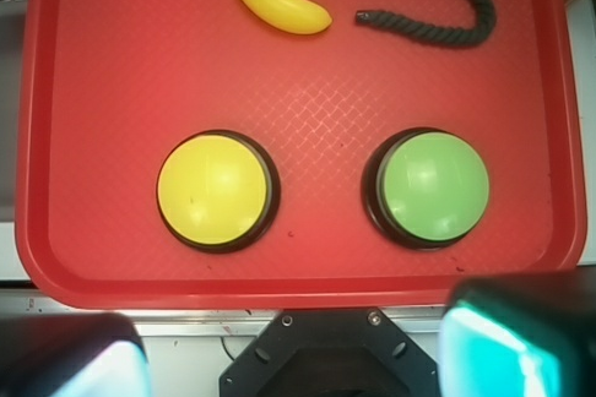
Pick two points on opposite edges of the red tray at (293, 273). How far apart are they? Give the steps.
Actual size ≈ 42.5 cm
Edge pixels: (21, 108), (576, 105)
Size in the image = √((576 − 21)² + (108 − 105)²) = 555 px
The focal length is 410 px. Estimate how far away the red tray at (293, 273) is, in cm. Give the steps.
Depth = focal length × actual size ÷ size in the image = 410 × 42.5 ÷ 555 = 31.4 cm
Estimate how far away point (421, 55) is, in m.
0.309
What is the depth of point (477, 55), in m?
0.308
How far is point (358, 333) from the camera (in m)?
0.281
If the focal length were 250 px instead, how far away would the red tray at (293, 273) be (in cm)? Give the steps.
Depth = focal length × actual size ÷ size in the image = 250 × 42.5 ÷ 555 = 19.1 cm
